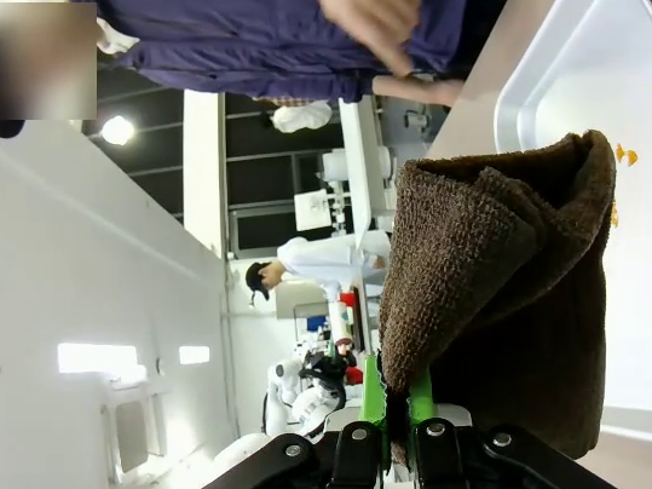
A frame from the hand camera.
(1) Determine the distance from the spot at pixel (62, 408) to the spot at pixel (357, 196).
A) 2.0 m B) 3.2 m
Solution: A
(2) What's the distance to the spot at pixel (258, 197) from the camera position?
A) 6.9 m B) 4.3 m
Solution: A
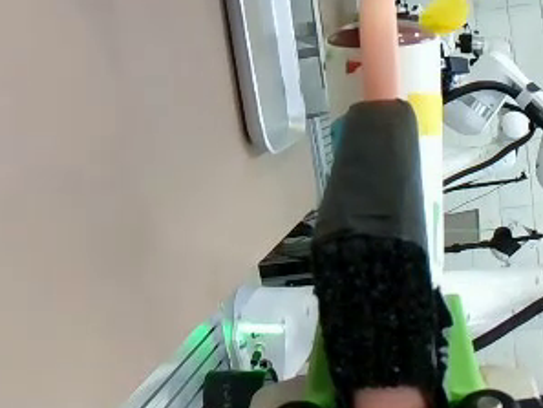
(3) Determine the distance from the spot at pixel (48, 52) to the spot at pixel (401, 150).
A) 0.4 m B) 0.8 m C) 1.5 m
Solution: A
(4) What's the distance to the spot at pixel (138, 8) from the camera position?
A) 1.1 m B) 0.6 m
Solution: B
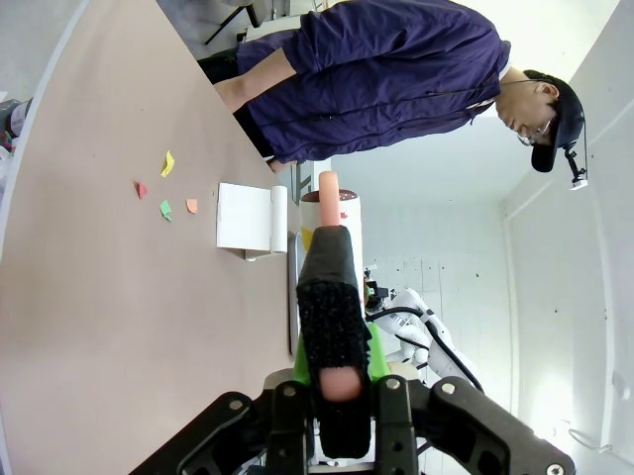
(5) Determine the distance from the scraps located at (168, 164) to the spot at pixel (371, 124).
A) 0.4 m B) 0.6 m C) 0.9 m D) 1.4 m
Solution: B
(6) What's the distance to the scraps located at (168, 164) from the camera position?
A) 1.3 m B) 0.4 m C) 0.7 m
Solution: B
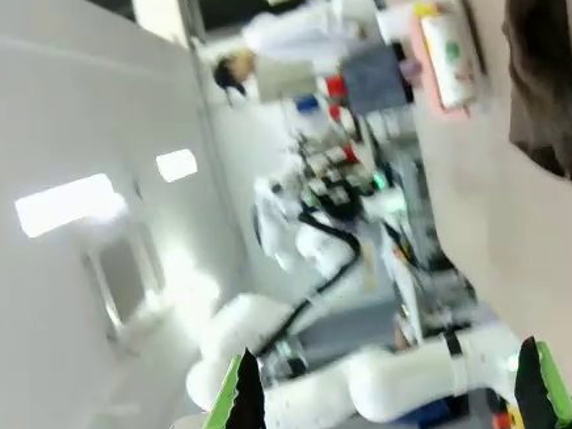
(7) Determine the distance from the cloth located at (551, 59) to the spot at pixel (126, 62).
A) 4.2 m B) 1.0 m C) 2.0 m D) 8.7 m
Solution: A
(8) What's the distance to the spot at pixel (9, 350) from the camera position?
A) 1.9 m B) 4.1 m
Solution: A
